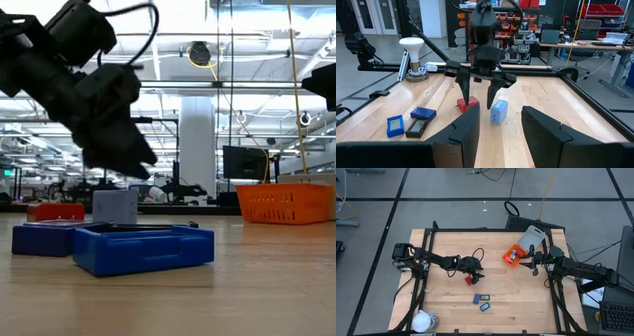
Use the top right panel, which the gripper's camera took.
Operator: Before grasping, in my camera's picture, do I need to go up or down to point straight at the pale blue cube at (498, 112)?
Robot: Down
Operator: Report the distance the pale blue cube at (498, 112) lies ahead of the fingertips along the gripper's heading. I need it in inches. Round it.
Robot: About 10 inches
